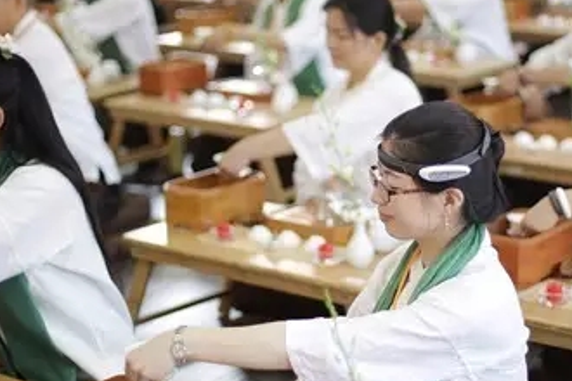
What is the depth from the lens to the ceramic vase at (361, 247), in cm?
433.2
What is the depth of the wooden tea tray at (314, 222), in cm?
463.3
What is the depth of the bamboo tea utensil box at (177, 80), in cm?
648.4
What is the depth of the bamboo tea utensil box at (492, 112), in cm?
584.8
